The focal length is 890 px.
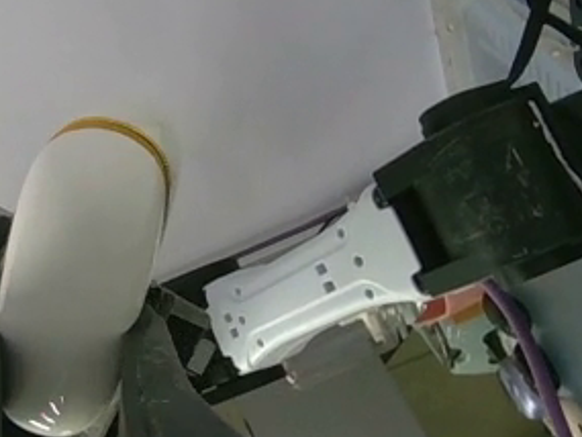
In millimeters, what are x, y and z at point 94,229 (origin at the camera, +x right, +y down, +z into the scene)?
(-30, 2, 131)

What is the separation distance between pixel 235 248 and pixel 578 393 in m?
0.317

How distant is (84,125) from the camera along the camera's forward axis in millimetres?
133

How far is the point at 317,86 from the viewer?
0.768 meters

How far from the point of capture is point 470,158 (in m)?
0.418

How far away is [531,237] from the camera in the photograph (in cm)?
41.1

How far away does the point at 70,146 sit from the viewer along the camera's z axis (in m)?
0.131

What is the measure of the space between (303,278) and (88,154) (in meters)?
0.383

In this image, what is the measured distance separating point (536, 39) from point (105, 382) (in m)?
0.473

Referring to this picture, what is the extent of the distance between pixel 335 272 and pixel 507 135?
0.121m

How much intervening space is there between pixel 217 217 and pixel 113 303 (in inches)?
26.80

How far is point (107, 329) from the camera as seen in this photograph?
5.27 inches

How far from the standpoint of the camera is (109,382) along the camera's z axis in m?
0.137

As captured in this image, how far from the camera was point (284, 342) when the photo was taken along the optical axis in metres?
0.534

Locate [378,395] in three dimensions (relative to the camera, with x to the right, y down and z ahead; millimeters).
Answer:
(236, 514, 2706)

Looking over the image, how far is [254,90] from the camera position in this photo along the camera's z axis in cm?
74.9

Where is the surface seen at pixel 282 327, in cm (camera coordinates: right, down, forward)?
(-0.7, 6.4, 53.0)
